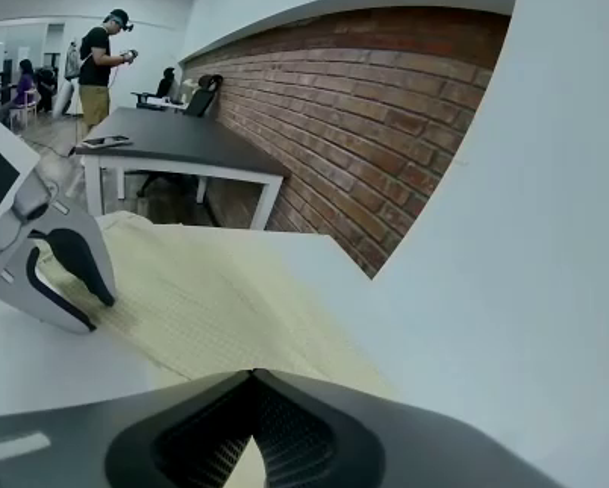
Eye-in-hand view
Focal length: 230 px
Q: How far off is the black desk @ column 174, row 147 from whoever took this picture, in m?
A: 0.723
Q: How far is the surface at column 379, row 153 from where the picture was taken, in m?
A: 0.660
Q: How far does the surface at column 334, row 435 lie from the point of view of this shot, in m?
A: 0.051
